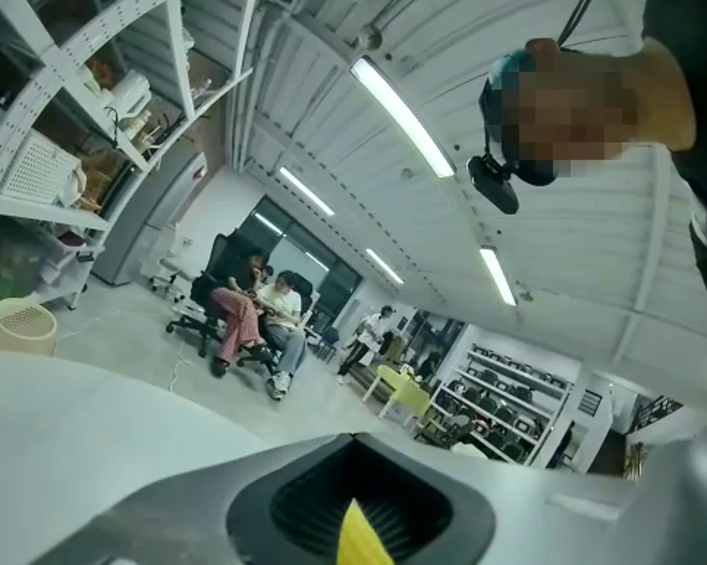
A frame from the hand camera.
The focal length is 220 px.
The surface at <342, 118> is less than 4 meters from camera, true?
Yes.
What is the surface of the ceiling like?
ridged, with long parallel lines
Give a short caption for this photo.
A tilted wide-angle view of a workshop-like room with people seated and standing in the background.
What is the distance between the surface at <468, 300> and the ceiling lights at <405, 122>, measured point to point (m)? Round it. Number only.
3.5
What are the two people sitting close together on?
They are sitting on office chairs.
i need the depth for the ceiling lights at <405, 122>
Answer in m. Round it. Number only.
1.6
What is the true 3D distance from the surface at <229, 305> to the surface at <515, 427> (m)? Round it. Number only.
3.8
